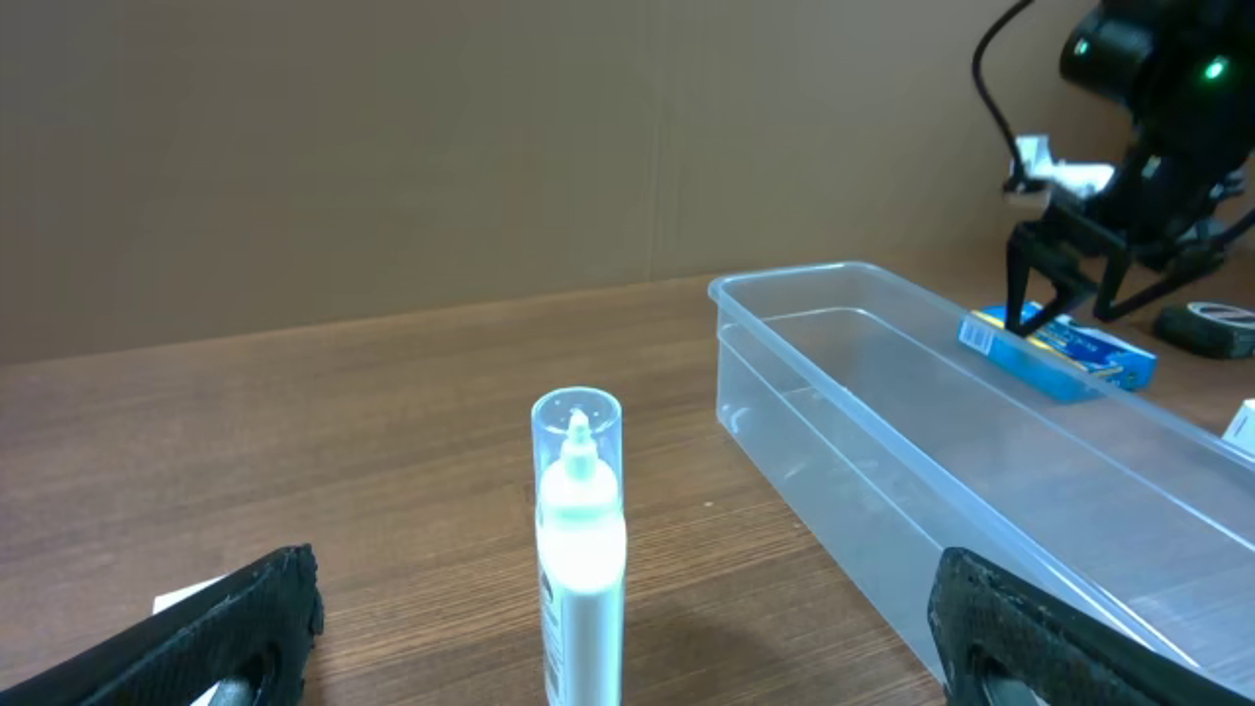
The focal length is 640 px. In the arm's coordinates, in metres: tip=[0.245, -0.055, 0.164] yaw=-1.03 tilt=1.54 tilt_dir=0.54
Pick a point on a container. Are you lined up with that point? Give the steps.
Container: pixel (916, 452)
Going straight down, the gripper lands: below the image
Error right in the image ≈ 0.114 m
Error up in the image ≈ 0.133 m
Image right, in the arm's axes = (cos(yaw), sin(yaw)) = (cos(-1.03), sin(-1.03)) = (0.515, -0.857)
Image up, in the arm's axes = (-sin(yaw), cos(yaw)) = (0.857, 0.515)
Move = error right * image right + error up * image up = 0.114 * (0.515, -0.857) + 0.133 * (0.857, 0.515) = (0.173, -0.029) m
New position = tip + move = (0.245, -0.055) + (0.173, -0.029) = (0.418, -0.084) m
Length of the move = sqrt(0.173^2 + (-0.029)^2) = 0.175 m
Lined up (within 0.02 m)? 0.175 >= 0.02, so no
